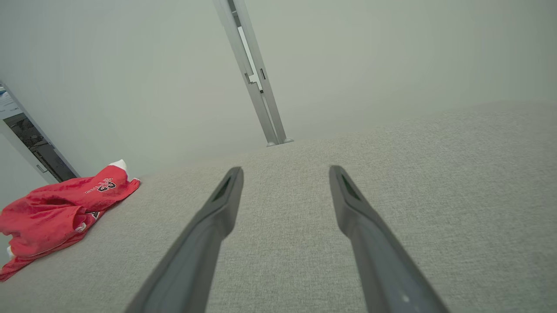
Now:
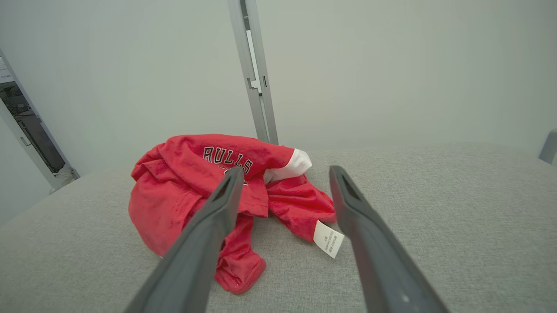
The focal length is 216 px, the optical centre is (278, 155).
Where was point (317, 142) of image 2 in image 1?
[324, 129]
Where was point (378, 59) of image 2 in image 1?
[377, 32]
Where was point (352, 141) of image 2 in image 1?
[361, 122]
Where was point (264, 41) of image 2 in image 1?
[256, 33]
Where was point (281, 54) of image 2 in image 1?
[276, 43]
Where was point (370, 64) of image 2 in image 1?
[369, 39]
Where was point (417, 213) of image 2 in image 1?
[442, 181]
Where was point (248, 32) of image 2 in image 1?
[239, 28]
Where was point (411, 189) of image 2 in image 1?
[432, 158]
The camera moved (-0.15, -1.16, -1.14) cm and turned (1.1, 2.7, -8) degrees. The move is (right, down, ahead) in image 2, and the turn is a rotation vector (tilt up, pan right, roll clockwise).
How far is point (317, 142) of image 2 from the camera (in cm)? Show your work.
In image 1: (324, 129)
Lens distortion: small
With the camera's turn undone = (324, 129) rotated by (-1.1, -2.7, 8) degrees = (316, 139)
Parallax in y = 139 - 142 = -3 px, too small to triangulate
Depth by eye ~ 78.3 cm
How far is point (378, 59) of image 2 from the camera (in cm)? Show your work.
In image 1: (377, 32)
Lens distortion: small
With the camera's turn undone = (377, 32) rotated by (-1.1, -2.7, 8) degrees = (379, 54)
Parallax in y = 54 - 59 = -5 px, too small to triangulate
Depth by eye ~ 63.0 cm
